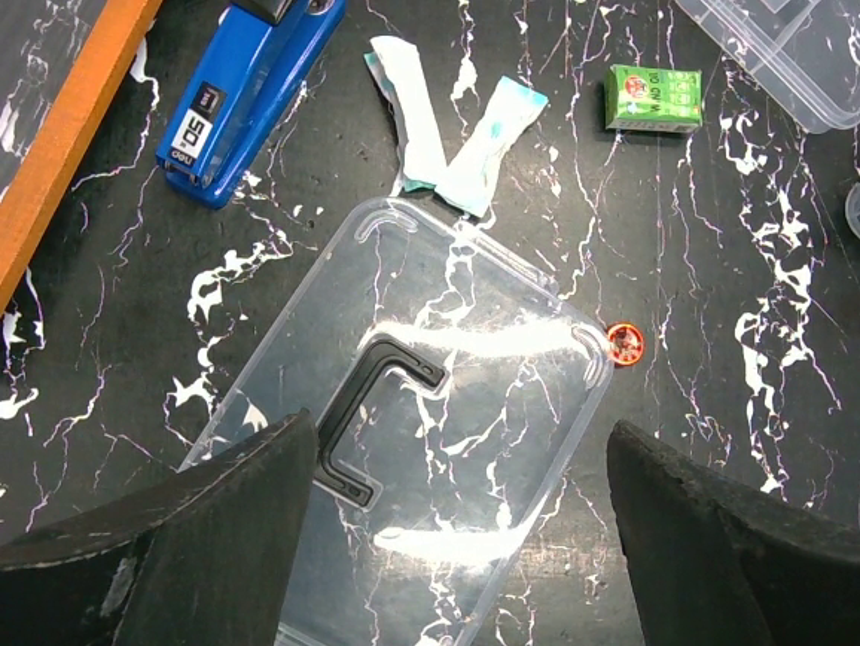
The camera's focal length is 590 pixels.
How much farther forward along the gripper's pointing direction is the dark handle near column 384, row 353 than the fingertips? Close to 11.1 cm.
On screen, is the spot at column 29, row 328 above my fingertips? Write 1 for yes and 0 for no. 1.
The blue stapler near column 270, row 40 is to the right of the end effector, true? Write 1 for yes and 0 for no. 0
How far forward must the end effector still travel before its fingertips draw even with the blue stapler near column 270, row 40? 21.3 cm.
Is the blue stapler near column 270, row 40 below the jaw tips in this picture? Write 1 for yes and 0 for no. 0.
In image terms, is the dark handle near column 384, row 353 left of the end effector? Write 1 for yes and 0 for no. 1
